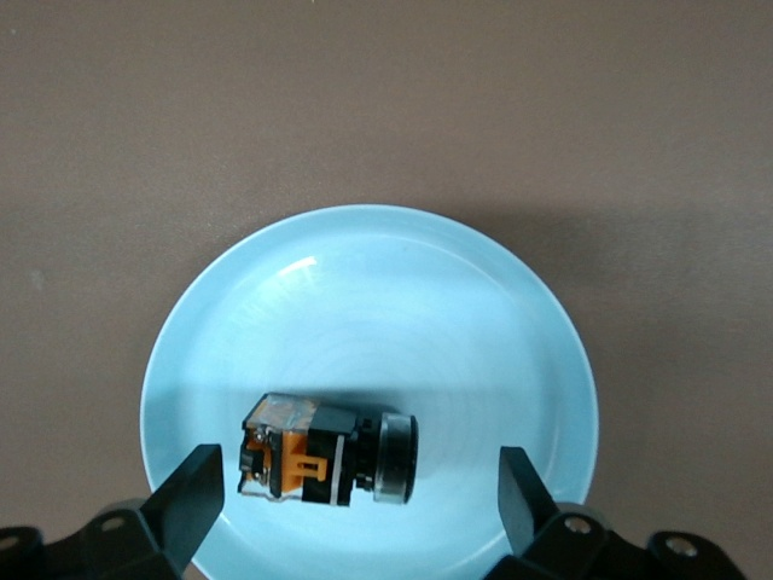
Depth of the orange switch at [327, 450] from the viewer? [inches] Number only. Answer: 7
